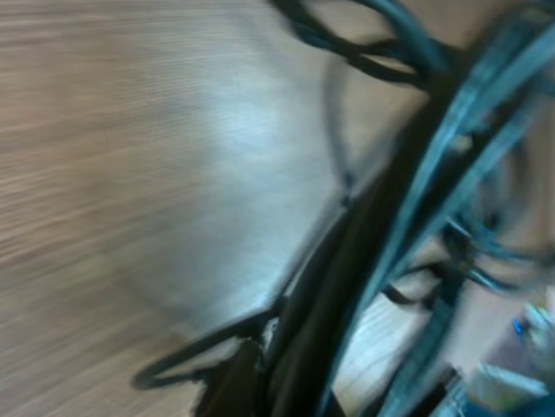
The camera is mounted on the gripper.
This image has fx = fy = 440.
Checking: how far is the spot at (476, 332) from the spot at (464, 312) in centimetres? 6.4 centimetres or so.
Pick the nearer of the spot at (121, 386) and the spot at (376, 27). Going with the spot at (121, 386).
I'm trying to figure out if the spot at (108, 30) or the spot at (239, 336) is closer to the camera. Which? The spot at (108, 30) is the nearer one.
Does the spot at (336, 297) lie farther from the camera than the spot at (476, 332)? no
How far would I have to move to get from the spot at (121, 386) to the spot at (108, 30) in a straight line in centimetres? Roughly 21.2 centimetres.
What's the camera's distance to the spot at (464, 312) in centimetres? Depth: 59.4 centimetres.
